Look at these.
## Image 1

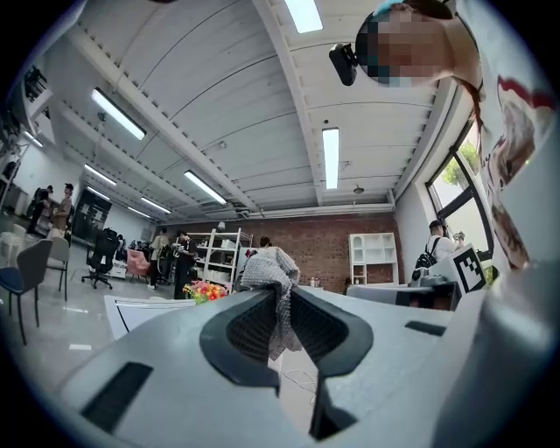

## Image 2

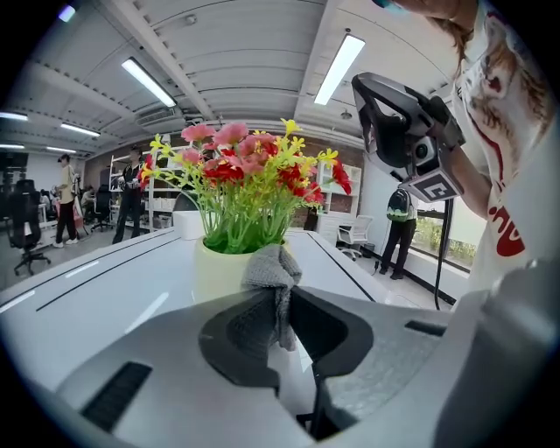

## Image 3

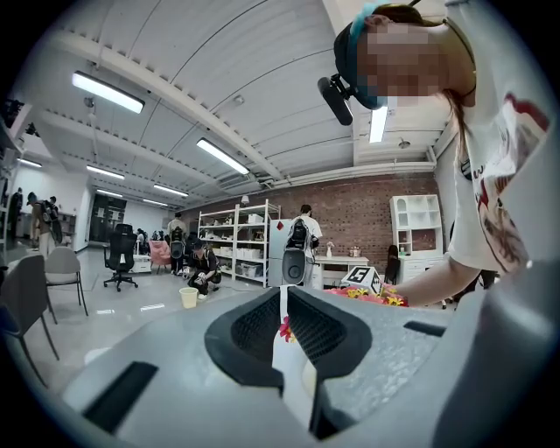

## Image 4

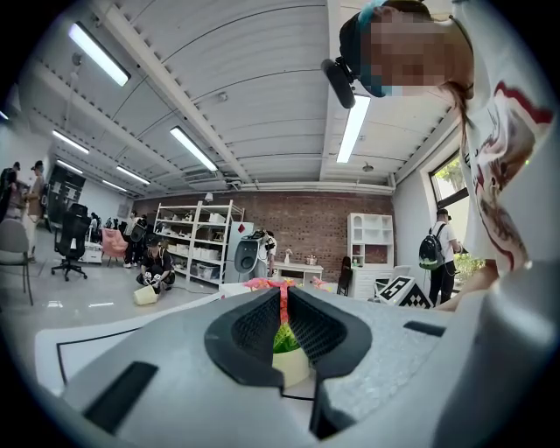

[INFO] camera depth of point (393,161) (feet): 7.2
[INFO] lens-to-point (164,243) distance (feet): 10.3
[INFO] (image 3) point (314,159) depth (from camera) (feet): 9.6
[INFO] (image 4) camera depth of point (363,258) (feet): 8.3
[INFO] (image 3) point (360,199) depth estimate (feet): 9.0
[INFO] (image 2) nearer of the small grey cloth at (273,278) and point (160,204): small grey cloth at (273,278)
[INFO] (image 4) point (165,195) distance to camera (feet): 14.6
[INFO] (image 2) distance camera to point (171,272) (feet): 0.6
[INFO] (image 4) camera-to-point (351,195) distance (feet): 10.3
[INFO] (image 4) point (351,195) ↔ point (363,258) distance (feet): 5.2
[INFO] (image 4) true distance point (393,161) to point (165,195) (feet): 24.9
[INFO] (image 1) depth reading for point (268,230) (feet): 12.8
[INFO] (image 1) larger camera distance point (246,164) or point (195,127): point (246,164)
